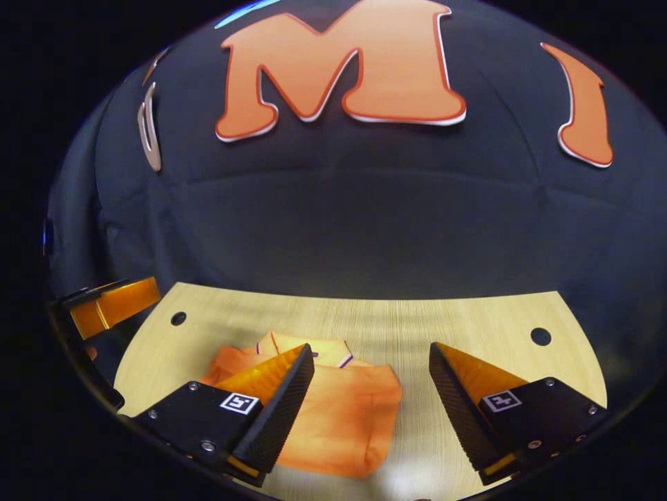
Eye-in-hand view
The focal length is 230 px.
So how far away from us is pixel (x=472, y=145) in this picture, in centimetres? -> 21.0 centimetres
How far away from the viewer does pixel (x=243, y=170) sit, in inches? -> 12.4 inches
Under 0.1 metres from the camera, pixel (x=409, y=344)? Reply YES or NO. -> NO
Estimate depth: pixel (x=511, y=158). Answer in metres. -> 0.200 metres
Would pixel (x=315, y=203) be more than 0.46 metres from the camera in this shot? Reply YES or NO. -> NO
